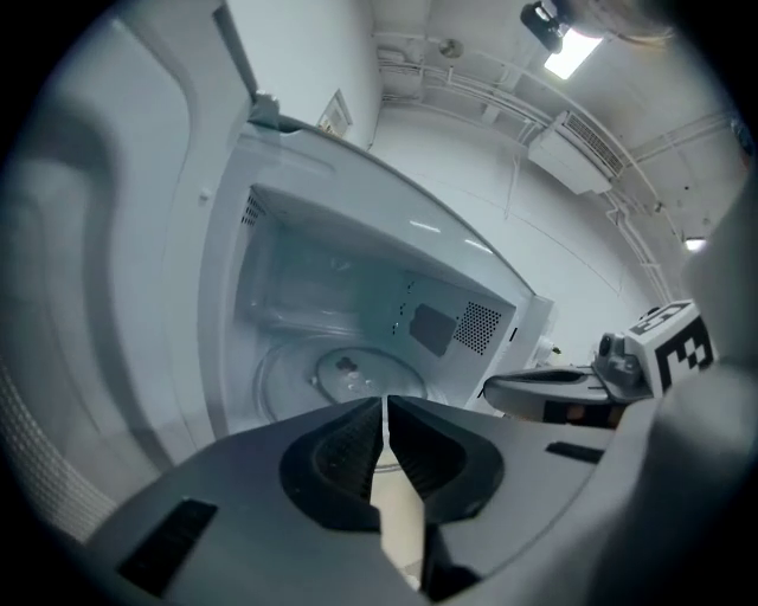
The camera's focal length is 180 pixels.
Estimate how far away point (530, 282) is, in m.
1.716
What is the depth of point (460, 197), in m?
1.652
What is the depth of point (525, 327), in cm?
21.9
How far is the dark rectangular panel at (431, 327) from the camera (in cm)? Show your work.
Physical span: about 6.9 cm
Opposite edges: (422, 345), (440, 312)
Span in the image = sqrt((440 - 422)^2 + (345 - 312)^2) = 38 px
Depth = focal length * physical span / span in the image = 180 * 6.9 / 38 = 32.7 cm
